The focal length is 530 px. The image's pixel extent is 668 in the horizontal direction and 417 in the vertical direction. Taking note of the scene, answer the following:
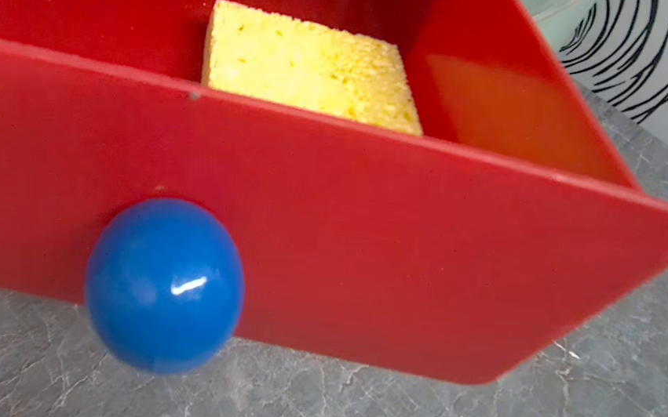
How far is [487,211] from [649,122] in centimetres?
69.8

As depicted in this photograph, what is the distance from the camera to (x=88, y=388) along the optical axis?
252mm

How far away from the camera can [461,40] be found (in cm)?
18.8

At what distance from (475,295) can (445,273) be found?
0.034 ft

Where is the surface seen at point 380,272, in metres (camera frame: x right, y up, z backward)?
(0.008, -0.012, -0.122)

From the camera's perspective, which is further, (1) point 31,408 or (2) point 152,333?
(1) point 31,408

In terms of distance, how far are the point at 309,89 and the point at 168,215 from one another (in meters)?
0.097

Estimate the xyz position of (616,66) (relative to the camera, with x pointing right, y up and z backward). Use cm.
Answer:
(31.0, 16.2, -73.4)

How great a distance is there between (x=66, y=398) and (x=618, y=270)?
230 mm

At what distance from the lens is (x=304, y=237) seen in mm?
112

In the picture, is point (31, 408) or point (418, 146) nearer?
point (418, 146)

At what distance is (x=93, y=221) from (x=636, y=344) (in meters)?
0.424

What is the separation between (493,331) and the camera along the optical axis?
14.2 cm

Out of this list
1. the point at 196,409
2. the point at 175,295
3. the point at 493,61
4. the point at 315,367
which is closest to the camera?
the point at 175,295

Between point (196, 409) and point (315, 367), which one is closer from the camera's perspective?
point (196, 409)

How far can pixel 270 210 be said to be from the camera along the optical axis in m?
0.106

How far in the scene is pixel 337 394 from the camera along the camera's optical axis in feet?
1.041

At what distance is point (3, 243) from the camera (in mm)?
105

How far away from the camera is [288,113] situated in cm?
9.0

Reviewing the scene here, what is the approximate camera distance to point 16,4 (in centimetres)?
17.2

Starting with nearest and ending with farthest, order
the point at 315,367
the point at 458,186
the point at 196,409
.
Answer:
the point at 458,186, the point at 196,409, the point at 315,367

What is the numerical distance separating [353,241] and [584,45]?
2.371ft

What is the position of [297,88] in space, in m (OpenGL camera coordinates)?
(-0.012, 0.037, -0.176)
